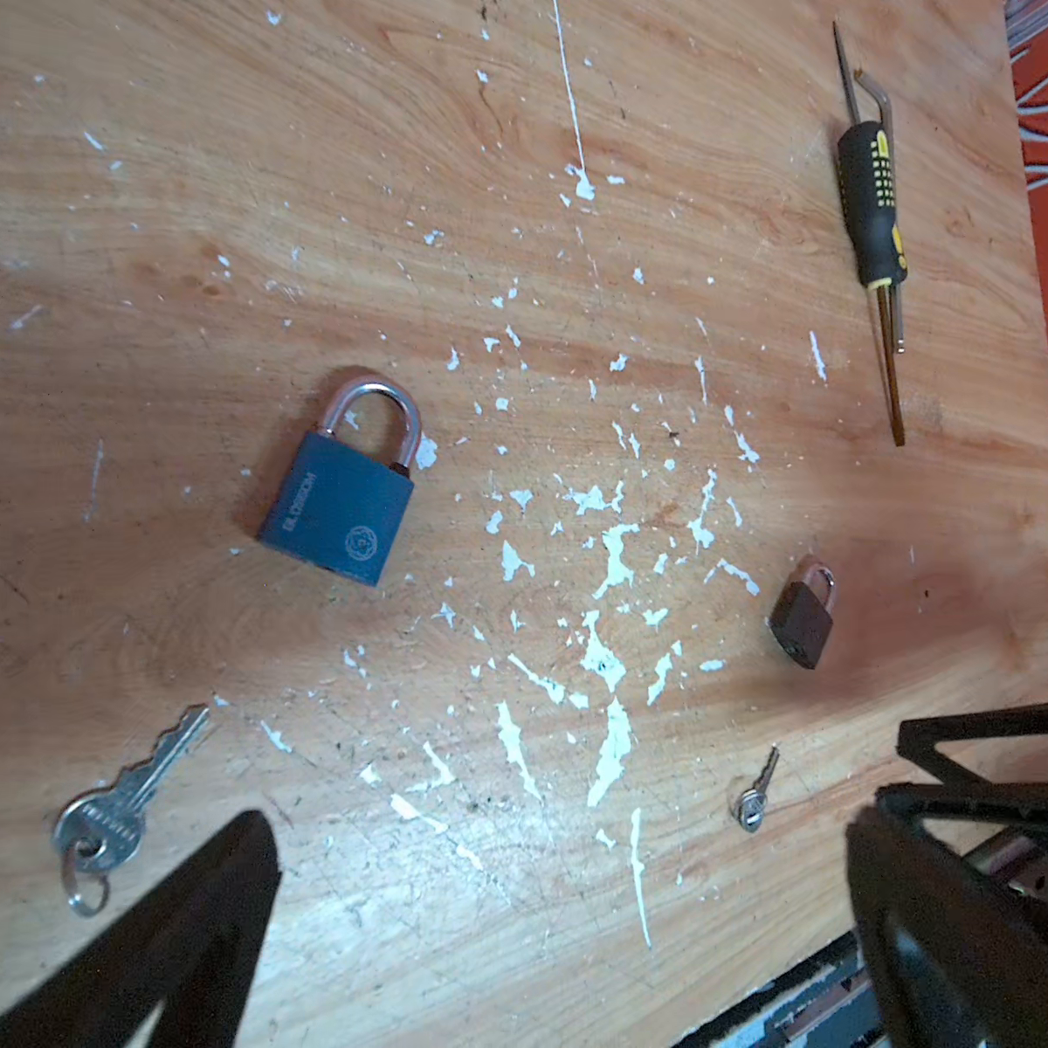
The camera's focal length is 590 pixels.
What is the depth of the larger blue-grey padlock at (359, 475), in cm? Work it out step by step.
Actual size ≈ 3.6 cm
Opposite edges: (298, 450), (409, 495)
Size in the image = √((409 - 298)² + (495 - 450)²) = 120 px
Distance = focal length × actual size / size in the image = 590 × 3.6 / 120 = 17.7 cm
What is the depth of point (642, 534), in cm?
26.4
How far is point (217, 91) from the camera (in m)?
0.188
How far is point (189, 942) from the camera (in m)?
0.075
